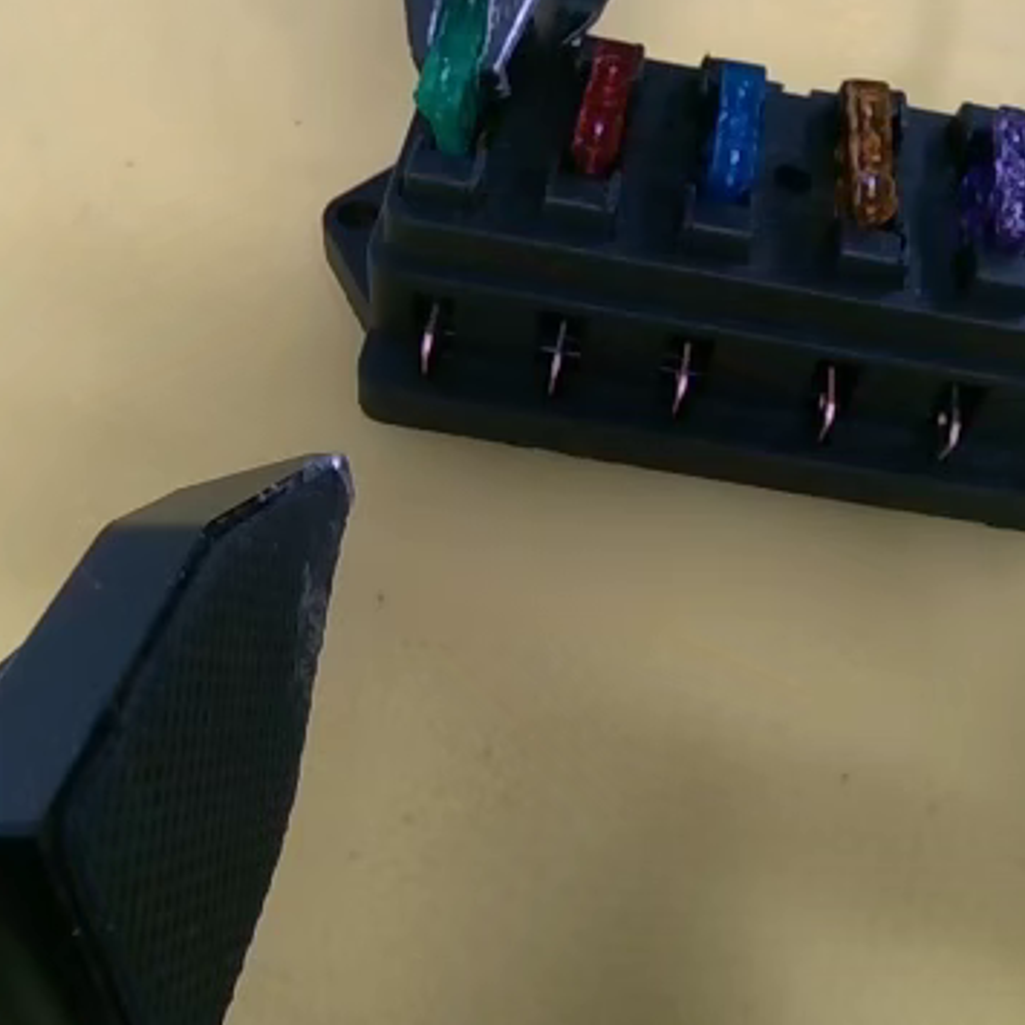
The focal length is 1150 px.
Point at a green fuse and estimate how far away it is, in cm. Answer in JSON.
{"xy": [448, 73], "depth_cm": 12.7}
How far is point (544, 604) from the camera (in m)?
0.137
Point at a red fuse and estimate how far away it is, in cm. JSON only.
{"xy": [599, 142], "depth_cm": 12.9}
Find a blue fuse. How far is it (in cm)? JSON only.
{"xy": [731, 166], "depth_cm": 13.0}
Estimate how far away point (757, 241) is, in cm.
13.1
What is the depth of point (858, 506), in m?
0.149
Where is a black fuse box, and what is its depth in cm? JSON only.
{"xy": [622, 319], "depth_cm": 13.2}
